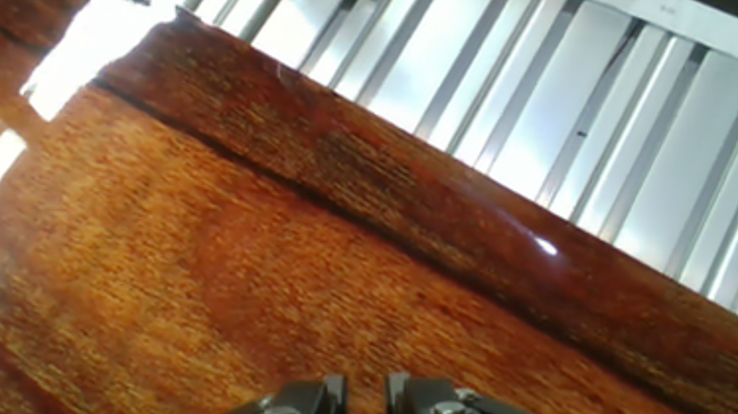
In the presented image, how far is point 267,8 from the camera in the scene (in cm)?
53.2

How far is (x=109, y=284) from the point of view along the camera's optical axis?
0.486 meters

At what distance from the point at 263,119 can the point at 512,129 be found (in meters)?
0.145

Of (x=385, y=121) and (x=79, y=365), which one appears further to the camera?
(x=385, y=121)

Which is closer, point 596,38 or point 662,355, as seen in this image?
point 662,355

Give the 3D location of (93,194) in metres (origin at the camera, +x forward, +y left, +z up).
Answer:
(0.498, 0.153, 0.007)

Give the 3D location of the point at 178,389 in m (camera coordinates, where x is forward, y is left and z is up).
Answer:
(0.474, 0.099, -0.094)

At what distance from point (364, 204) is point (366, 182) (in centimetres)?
1.3

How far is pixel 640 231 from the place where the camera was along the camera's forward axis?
503 millimetres

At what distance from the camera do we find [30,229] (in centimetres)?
49.3

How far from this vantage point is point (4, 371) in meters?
0.474

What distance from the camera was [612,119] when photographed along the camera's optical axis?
52.0 cm

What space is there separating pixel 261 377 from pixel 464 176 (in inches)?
6.17

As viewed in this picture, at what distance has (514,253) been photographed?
49.5cm

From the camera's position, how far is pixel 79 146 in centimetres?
50.5

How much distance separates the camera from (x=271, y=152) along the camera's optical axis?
0.507 meters

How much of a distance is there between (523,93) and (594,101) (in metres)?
0.042

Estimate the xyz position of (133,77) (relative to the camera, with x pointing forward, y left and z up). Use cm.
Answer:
(51.6, 13.7, 7.5)

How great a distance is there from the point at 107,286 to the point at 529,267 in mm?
229

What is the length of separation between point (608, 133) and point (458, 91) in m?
0.091
